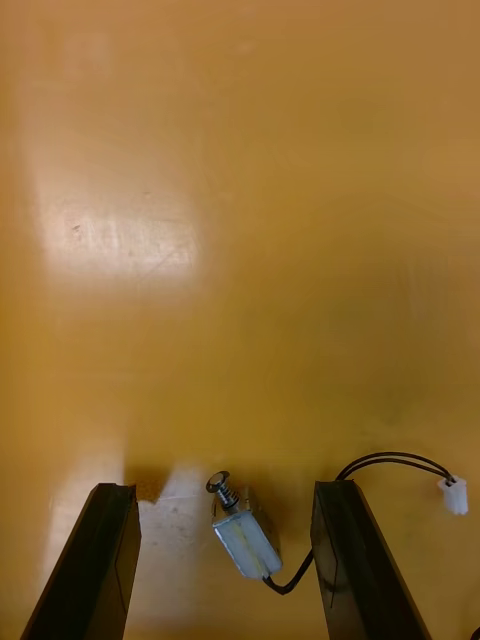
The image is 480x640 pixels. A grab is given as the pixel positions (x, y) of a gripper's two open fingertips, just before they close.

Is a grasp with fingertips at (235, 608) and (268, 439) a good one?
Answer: Yes

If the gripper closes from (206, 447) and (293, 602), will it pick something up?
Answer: No

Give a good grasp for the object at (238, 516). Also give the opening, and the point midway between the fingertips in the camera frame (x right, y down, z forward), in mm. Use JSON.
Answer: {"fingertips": [[197, 557], [306, 502]], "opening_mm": 35, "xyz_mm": [6, 61, 108]}

